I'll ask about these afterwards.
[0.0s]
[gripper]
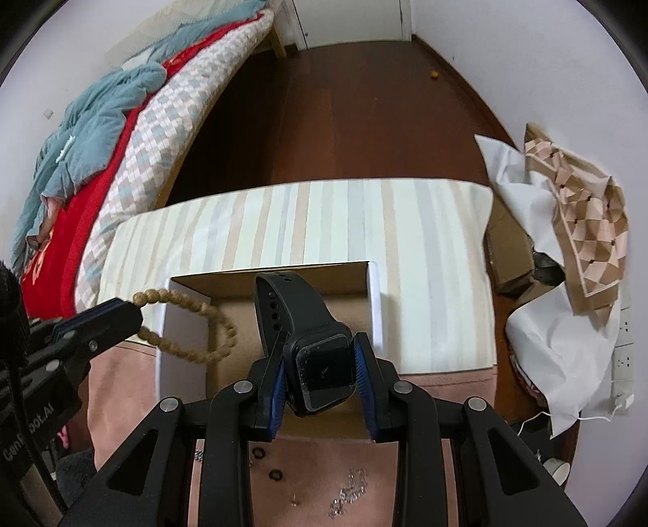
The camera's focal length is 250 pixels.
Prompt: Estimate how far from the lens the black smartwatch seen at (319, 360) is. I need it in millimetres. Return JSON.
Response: {"estimate_mm": 98}

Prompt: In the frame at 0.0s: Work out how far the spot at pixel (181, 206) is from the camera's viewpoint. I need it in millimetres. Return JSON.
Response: {"estimate_mm": 327}

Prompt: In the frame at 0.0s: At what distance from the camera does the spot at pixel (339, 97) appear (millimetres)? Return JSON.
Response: {"estimate_mm": 1040}

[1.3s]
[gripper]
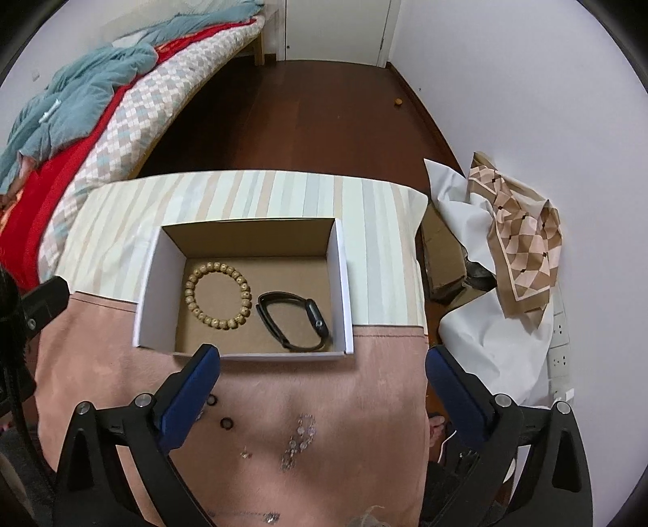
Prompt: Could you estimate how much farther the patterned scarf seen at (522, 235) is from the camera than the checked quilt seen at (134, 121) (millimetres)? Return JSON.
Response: {"estimate_mm": 113}

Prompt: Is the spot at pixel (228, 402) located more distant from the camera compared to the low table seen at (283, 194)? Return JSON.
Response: {"estimate": false}

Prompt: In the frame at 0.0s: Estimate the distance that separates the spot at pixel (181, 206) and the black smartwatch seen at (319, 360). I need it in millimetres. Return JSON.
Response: {"estimate_mm": 342}

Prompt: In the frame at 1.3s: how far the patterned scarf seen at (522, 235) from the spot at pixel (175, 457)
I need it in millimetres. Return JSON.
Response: {"estimate_mm": 821}

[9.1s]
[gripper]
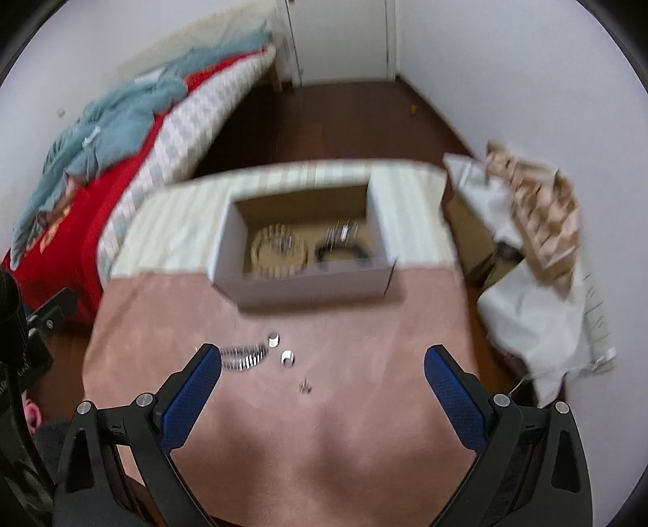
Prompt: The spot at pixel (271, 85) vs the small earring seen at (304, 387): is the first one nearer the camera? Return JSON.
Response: {"estimate": false}

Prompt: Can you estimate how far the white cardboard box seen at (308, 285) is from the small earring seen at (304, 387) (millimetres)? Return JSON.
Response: {"estimate_mm": 107}

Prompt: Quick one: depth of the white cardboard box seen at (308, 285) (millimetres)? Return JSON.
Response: {"estimate_mm": 252}

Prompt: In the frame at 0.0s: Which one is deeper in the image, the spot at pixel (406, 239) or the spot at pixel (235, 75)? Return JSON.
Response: {"estimate": "spot at pixel (235, 75)"}

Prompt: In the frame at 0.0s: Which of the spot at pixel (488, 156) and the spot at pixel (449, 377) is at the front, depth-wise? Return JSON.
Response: {"estimate": "spot at pixel (449, 377)"}

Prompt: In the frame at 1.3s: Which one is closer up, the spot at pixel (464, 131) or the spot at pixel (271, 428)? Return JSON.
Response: {"estimate": "spot at pixel (271, 428)"}

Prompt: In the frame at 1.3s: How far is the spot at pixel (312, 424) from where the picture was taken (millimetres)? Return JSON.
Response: {"estimate_mm": 214}

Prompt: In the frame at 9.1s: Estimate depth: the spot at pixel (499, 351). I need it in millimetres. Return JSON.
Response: {"estimate_mm": 546}

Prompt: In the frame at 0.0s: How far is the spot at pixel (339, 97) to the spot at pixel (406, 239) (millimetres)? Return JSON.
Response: {"estimate_mm": 1184}

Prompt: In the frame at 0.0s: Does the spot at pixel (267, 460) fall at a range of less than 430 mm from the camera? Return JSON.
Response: {"estimate": true}

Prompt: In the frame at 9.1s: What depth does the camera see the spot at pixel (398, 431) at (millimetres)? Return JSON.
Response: {"estimate_mm": 208}

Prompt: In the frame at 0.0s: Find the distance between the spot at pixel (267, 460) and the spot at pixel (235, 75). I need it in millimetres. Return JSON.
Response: {"estimate_mm": 2236}

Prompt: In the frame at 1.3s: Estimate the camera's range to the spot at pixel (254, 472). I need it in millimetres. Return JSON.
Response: {"estimate_mm": 187}

